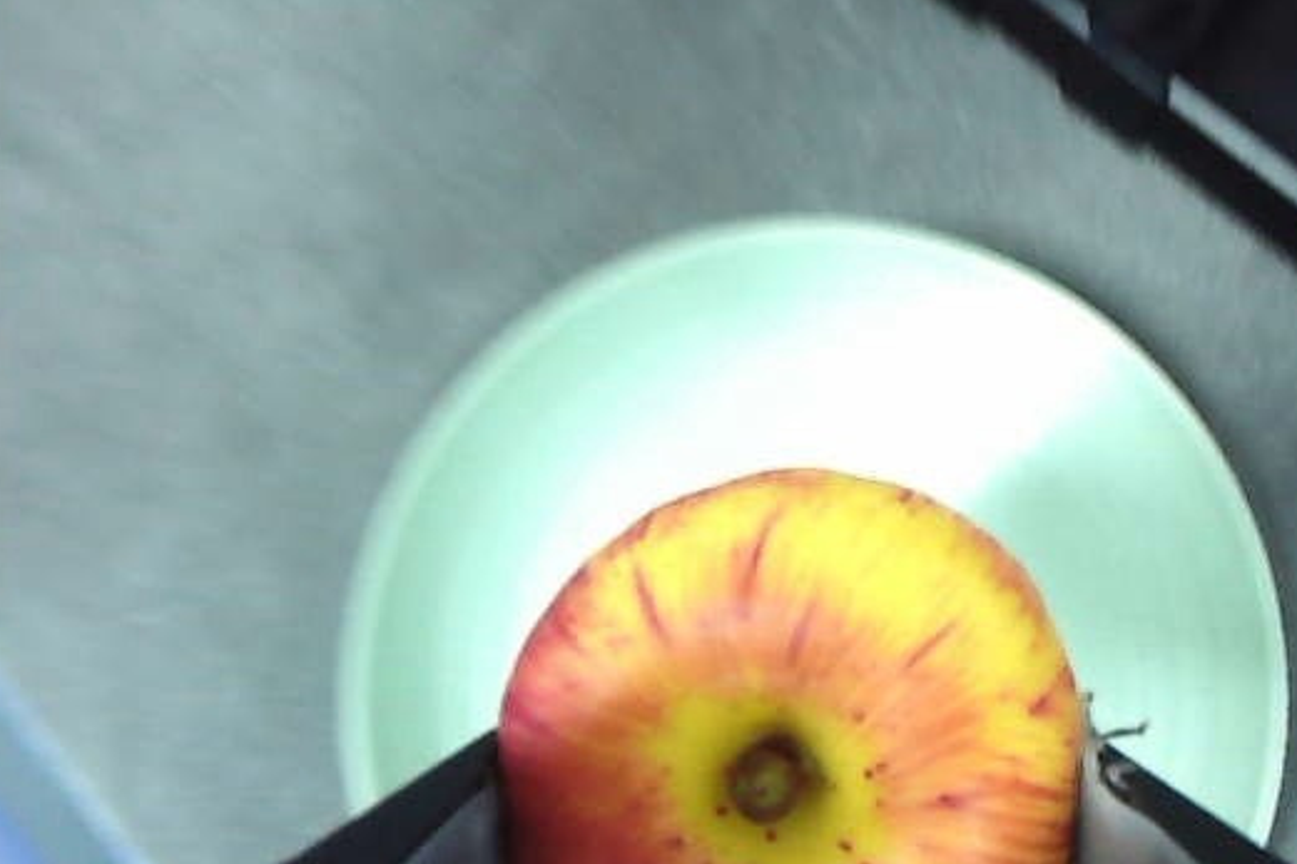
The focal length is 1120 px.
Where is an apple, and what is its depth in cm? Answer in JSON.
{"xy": [795, 720], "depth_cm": 11.7}
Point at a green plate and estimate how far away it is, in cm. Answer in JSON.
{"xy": [902, 354], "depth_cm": 26.1}
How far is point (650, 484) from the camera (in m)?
0.274
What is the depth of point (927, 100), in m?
0.278
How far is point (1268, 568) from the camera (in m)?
0.233
